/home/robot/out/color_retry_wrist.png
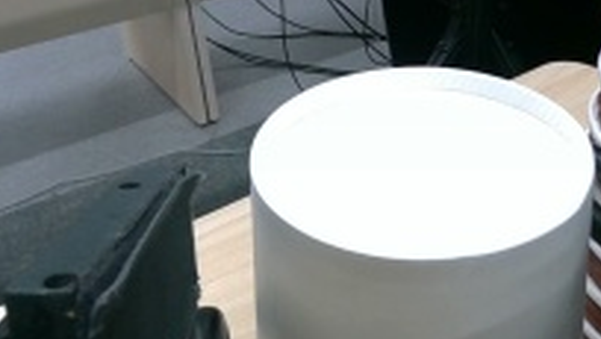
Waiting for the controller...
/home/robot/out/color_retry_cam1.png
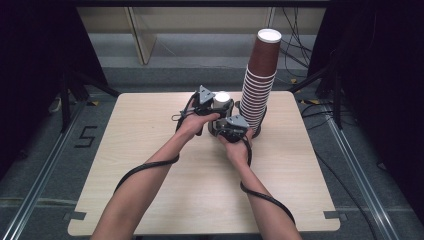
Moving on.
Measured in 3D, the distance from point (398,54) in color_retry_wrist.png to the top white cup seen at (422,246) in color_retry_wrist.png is 5.2 feet.
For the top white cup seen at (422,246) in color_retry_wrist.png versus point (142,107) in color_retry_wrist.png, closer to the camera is the top white cup seen at (422,246) in color_retry_wrist.png.
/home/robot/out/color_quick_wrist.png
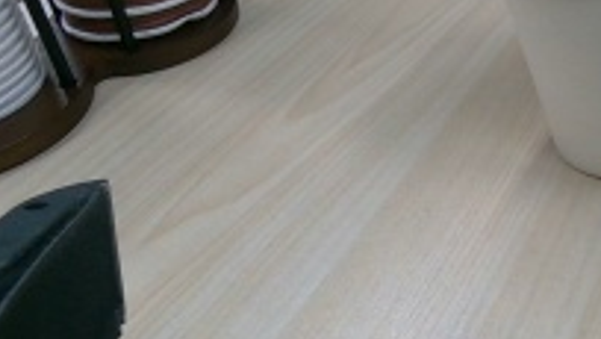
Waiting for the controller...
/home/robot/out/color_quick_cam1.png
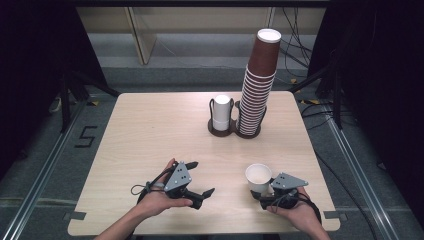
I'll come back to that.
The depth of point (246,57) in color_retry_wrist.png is 6.3 feet.
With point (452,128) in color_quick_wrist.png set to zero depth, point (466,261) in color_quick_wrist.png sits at -0.2 feet.
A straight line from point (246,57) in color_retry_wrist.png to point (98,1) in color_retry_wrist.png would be 2.0 feet long.
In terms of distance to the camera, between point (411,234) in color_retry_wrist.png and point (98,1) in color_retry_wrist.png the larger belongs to point (98,1) in color_retry_wrist.png.
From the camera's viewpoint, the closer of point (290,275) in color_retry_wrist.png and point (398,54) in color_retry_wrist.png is point (290,275) in color_retry_wrist.png.
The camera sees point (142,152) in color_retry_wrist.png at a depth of 5.2 feet.
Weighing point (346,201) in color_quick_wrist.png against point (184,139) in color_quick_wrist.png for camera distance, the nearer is point (346,201) in color_quick_wrist.png.
